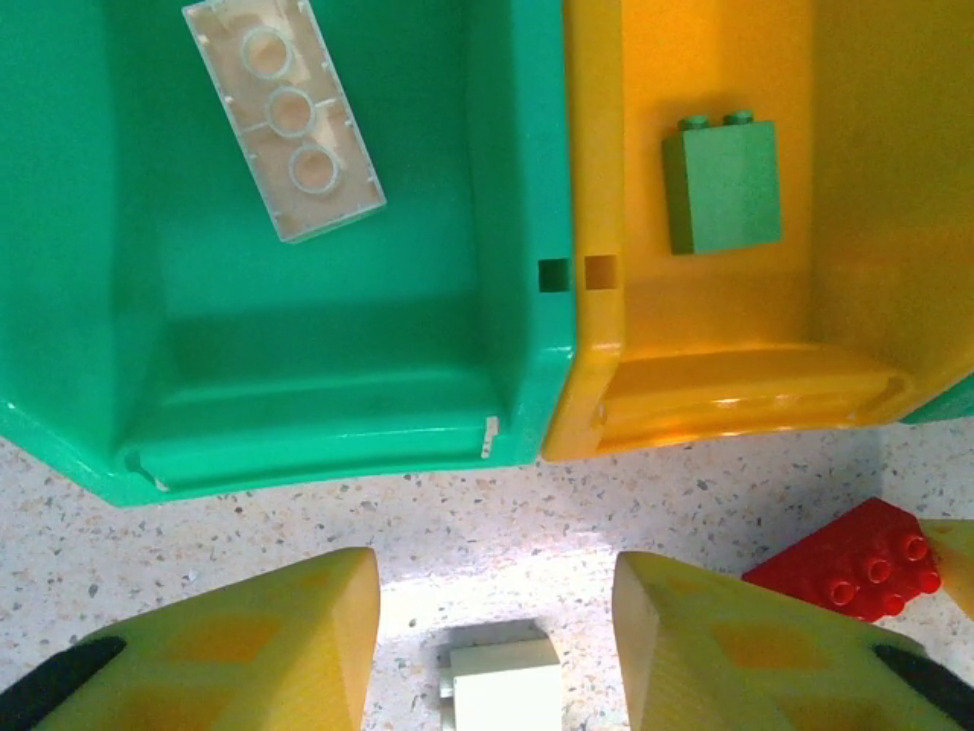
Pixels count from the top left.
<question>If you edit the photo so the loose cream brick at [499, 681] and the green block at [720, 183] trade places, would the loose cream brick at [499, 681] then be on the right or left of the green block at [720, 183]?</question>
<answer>Right</answer>
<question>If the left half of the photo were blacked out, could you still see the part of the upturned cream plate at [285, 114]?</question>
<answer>No</answer>
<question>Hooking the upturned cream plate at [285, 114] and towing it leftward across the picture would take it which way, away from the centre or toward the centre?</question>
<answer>Away from the centre</answer>
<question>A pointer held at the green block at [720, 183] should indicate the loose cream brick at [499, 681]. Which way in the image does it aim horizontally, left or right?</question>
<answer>Left</answer>
